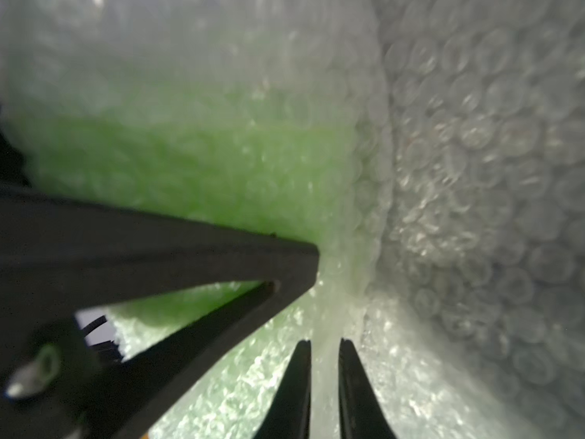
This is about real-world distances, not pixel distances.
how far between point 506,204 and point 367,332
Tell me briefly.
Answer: About 3.2 inches apart.
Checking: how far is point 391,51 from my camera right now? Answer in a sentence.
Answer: The depth is 3.4 inches.
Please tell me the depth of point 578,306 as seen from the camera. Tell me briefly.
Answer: 2.4 inches.
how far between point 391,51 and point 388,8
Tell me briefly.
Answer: roughly 0.5 inches
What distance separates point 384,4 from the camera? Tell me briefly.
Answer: Depth: 3.3 inches.
